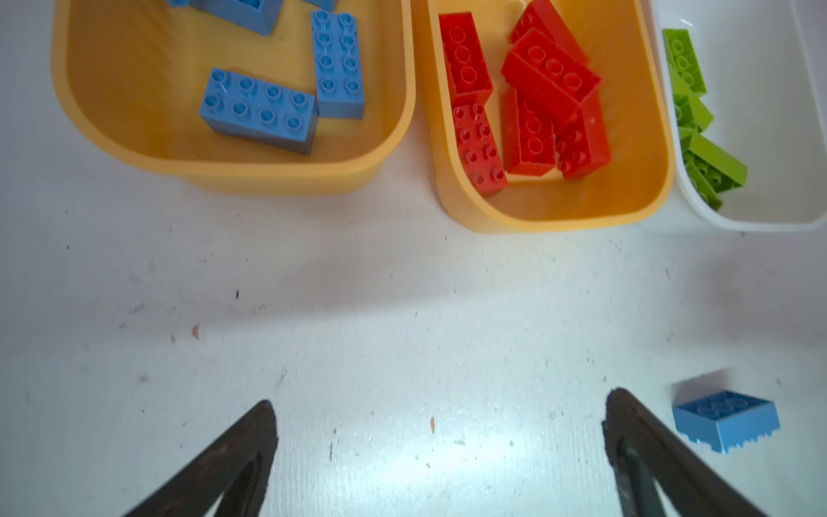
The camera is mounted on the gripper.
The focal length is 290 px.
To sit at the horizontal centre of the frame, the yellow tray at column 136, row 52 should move right.
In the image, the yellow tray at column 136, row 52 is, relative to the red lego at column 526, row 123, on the left.
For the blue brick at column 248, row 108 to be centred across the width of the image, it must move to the right.
